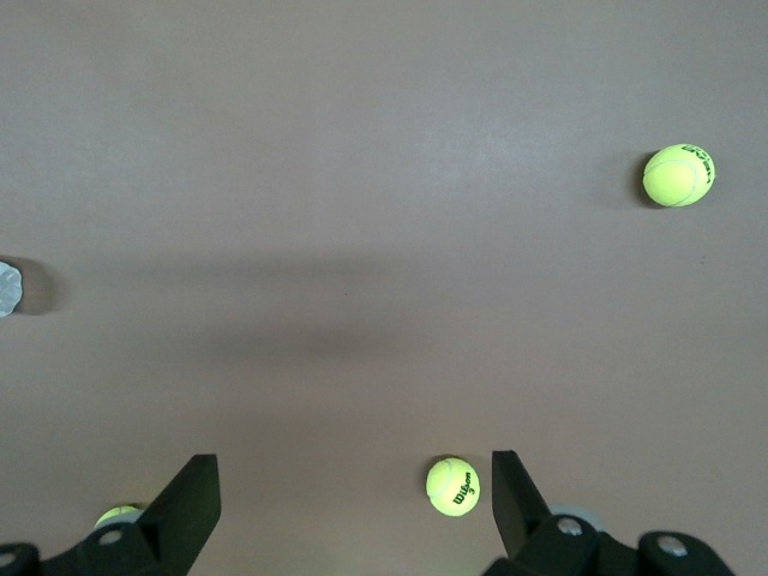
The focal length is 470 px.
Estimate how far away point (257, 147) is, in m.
0.552
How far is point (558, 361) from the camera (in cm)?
58.6
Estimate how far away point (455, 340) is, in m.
0.587
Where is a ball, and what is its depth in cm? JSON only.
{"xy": [678, 177], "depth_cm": 48.1}
